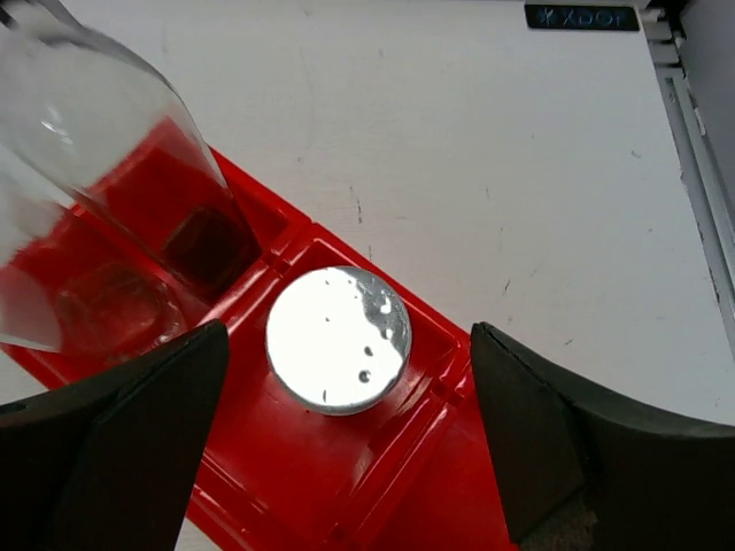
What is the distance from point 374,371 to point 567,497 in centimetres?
9.9

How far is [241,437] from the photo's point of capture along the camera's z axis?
0.300 metres

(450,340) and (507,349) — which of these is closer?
(507,349)

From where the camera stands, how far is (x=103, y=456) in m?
0.080

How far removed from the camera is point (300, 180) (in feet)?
1.190

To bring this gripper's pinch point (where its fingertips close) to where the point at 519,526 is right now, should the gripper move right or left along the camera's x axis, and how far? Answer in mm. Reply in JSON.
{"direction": "right", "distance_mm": 41}

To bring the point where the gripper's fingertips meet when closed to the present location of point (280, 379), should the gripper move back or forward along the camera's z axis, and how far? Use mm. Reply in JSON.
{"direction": "forward", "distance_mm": 20}

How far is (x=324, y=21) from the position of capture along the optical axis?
41.3 centimetres

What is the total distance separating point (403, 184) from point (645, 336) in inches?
8.61

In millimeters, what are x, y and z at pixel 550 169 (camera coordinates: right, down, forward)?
(153, -95, 375)

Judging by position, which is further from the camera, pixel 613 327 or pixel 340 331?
pixel 613 327

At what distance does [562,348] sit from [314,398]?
230 mm

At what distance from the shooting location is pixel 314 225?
0.873 ft

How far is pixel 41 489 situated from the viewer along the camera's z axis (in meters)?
0.065

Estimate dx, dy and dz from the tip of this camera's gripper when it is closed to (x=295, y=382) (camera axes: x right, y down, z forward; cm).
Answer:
(-2.1, 2.1, 1.9)

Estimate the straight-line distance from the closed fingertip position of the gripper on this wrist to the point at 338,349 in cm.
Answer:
2.5

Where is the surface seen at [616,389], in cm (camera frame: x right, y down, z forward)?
(17.9, 7.8, 32.2)

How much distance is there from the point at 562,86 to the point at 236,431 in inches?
15.55

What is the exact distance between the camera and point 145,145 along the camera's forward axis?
0.167 meters

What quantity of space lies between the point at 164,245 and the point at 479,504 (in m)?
0.249

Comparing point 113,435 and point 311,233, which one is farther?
point 311,233

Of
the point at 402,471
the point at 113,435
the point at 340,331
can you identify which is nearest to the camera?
the point at 113,435

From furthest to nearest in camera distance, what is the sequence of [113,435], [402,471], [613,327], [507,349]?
[613,327] → [402,471] → [507,349] → [113,435]

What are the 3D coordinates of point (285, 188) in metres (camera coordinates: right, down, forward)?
(-0.066, -0.075, 0.360)

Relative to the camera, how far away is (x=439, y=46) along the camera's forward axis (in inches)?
16.12

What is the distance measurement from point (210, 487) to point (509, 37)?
0.444m

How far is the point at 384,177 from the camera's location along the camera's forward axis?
0.366 m
